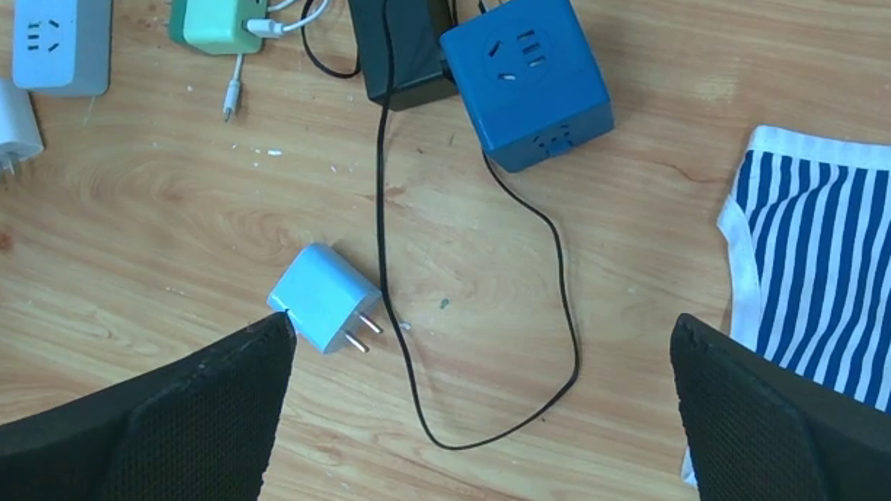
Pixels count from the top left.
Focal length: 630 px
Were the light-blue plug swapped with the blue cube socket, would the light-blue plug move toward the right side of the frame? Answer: yes
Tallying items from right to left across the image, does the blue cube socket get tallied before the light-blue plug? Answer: yes
